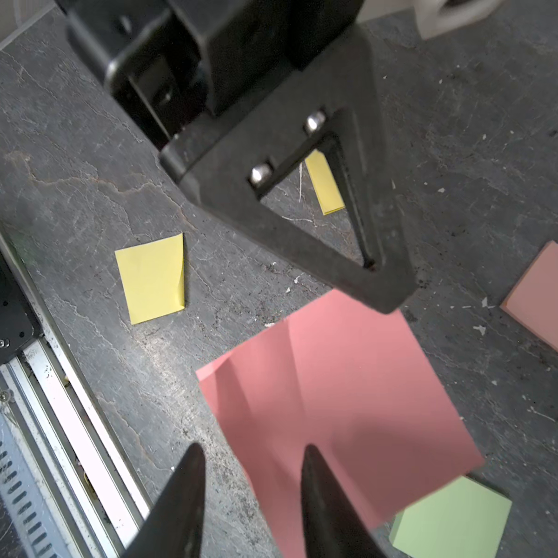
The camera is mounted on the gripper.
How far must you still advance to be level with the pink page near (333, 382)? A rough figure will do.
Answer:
about 2 centimeters
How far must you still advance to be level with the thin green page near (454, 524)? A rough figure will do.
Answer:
about 9 centimeters
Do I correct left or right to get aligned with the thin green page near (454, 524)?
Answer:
right
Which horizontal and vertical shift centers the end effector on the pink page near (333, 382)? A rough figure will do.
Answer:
3 centimeters right / 1 centimeter up
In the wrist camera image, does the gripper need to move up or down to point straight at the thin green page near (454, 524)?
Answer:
down
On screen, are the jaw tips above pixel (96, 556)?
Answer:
yes
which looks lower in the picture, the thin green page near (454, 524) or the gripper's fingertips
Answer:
the thin green page near (454, 524)
